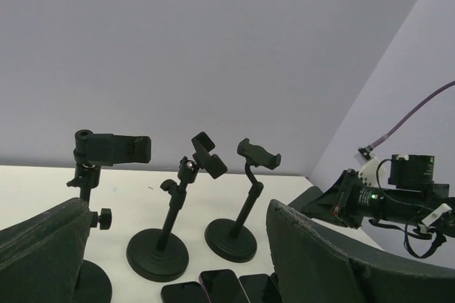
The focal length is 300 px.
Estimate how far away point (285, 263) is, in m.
0.117
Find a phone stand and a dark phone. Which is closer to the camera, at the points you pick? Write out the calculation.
Phone stand: pixel (232, 242), depth ≈ 60.8 cm
Dark phone: pixel (260, 288), depth ≈ 53.7 cm
Compare the depths: 53.7 < 60.8
Closer to the camera: dark phone
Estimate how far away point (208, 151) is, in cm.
46.1
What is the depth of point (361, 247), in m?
0.085
